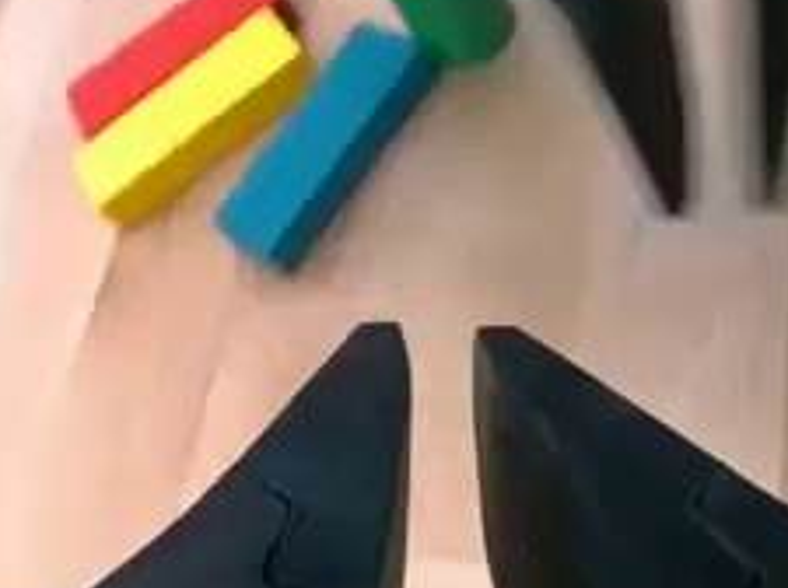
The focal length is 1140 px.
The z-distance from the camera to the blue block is 31.1 centimeters.
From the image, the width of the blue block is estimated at 2.7 centimeters.
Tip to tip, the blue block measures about 7.3 centimeters.
